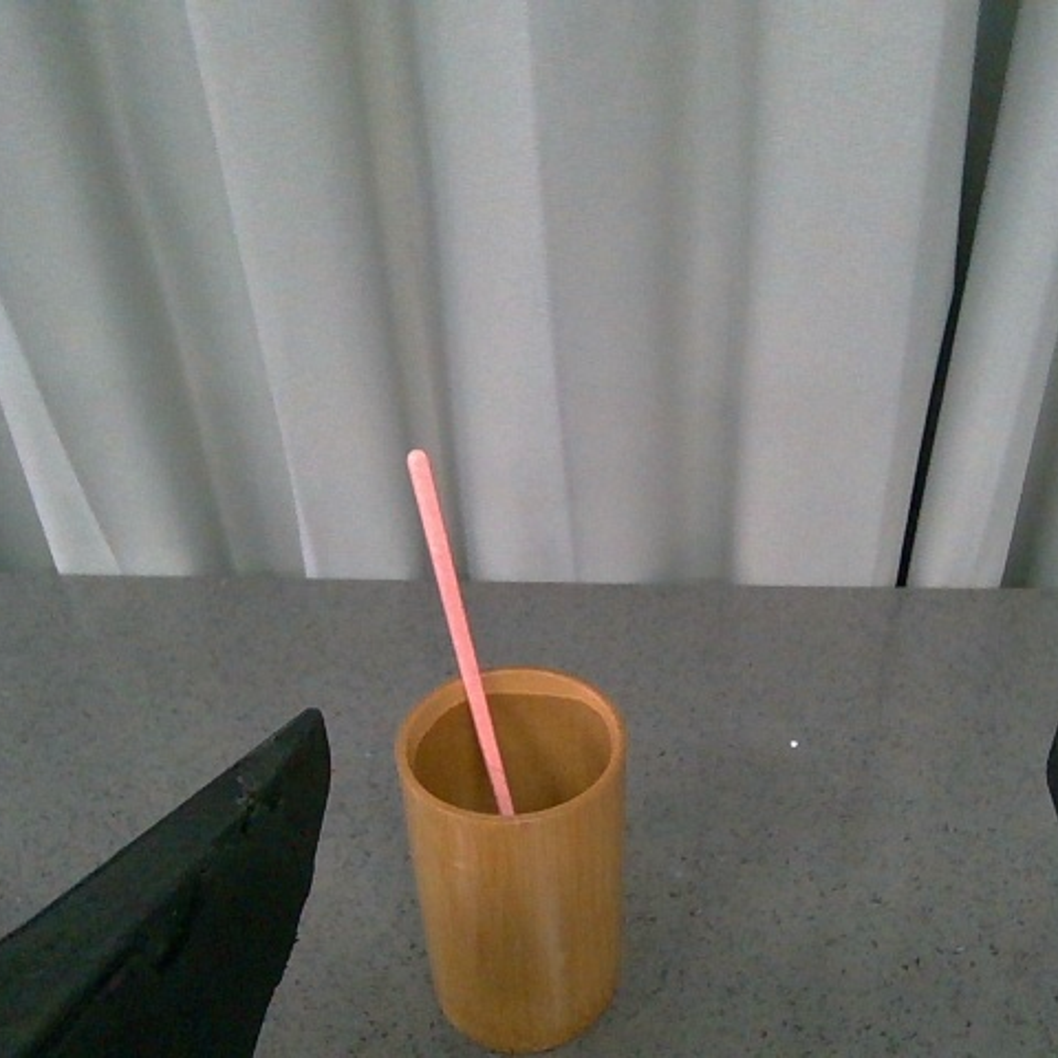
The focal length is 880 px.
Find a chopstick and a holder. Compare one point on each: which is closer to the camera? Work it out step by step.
Chopstick: pixel (457, 629), depth ≈ 33.0 cm
Holder: pixel (514, 884), depth ≈ 28.9 cm
Comparison: 28.9 < 33.0
Closer: holder
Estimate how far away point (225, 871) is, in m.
0.077
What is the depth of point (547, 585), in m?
0.632
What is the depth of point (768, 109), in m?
0.478
